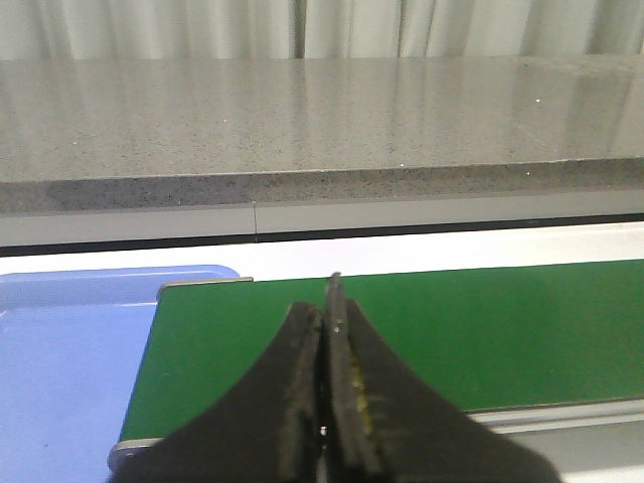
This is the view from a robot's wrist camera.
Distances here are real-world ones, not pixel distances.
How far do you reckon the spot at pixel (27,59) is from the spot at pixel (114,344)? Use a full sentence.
The distance from the spot at pixel (27,59) to the spot at pixel (114,344) is 904 mm.
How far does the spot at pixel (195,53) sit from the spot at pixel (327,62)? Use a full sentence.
distance from the spot at pixel (327,62) to the spot at pixel (195,53) is roughly 294 mm
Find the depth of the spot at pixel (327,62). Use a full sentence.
From where the picture was taken, the spot at pixel (327,62) is about 1132 mm away.
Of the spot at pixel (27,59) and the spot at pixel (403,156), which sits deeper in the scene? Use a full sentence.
Comparing the spot at pixel (27,59) with the spot at pixel (403,156), the object at greater depth is the spot at pixel (27,59).
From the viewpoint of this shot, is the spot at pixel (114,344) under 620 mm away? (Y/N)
Y
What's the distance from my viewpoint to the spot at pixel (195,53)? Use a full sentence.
Seen from the camera, the spot at pixel (195,53) lies at a depth of 1099 mm.
